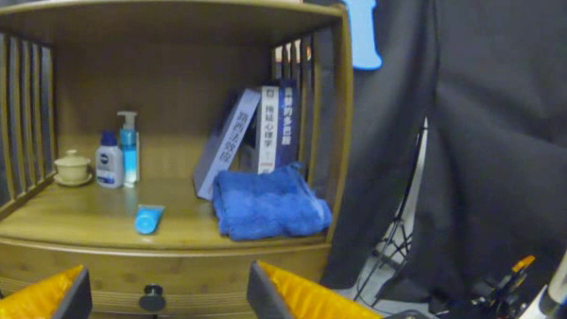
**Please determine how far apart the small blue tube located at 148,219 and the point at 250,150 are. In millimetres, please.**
293

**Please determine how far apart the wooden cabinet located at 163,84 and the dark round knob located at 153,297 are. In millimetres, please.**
533

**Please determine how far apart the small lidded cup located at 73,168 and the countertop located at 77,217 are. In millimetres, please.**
182

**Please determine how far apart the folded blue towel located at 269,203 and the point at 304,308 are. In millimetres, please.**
346

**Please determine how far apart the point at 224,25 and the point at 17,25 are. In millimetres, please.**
351

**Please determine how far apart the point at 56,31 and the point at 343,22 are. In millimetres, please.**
485

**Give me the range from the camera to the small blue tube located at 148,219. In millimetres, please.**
408

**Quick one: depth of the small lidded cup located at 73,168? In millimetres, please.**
535

